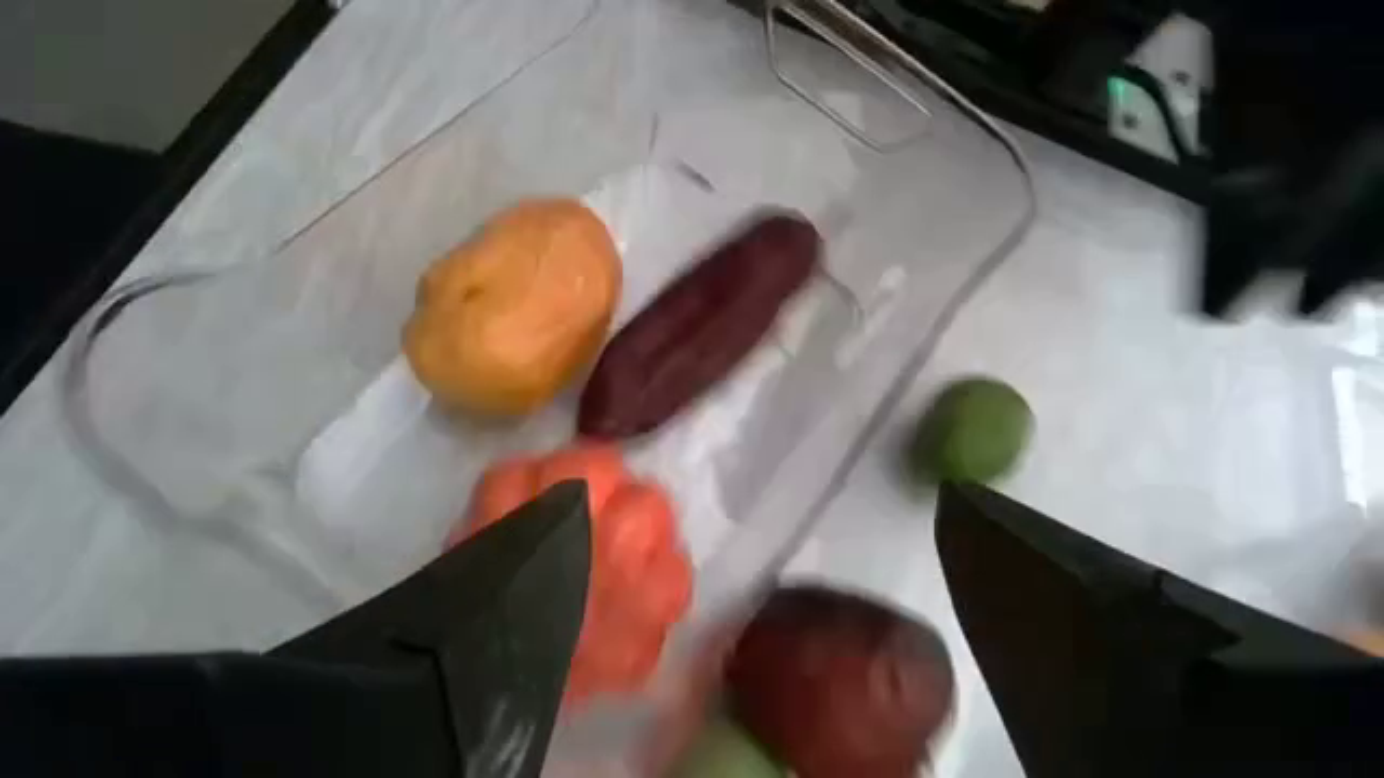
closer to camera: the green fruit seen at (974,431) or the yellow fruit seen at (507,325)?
yellow fruit
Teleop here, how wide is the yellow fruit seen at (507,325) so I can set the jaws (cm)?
5.5
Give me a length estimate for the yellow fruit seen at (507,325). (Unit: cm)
8.3
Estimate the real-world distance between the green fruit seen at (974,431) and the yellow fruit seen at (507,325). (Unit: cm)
18.0
